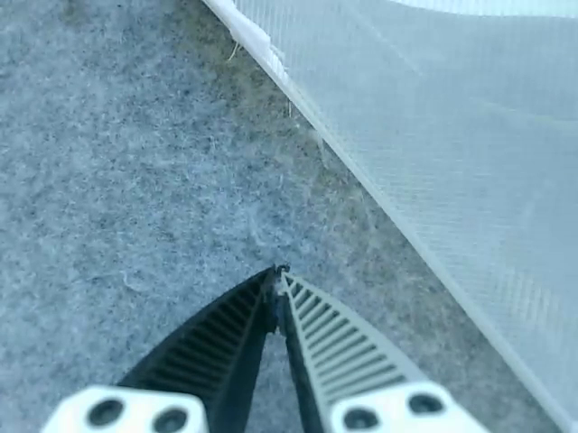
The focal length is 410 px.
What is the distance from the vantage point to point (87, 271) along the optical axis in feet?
0.481

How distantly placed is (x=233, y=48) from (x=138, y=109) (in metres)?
0.041

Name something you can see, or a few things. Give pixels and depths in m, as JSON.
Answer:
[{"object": "grey table", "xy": [135, 180], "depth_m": 0.147}]

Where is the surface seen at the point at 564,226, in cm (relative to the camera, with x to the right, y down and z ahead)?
(8.5, 0.1, 12.6)

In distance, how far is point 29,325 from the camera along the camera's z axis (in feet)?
0.485

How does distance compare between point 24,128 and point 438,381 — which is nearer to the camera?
point 438,381

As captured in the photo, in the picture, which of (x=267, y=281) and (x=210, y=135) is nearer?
(x=267, y=281)

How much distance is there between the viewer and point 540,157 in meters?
0.129

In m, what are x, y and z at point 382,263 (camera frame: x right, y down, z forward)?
(0.030, 0.014, 0.133)

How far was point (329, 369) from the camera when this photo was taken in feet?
0.287

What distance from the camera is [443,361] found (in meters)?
0.128

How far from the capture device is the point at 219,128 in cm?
14.4

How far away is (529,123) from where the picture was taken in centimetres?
13.0

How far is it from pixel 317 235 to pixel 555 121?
0.275 ft

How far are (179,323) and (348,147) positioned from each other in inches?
3.30

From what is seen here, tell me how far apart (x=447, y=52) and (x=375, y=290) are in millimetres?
83

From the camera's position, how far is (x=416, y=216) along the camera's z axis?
133 millimetres
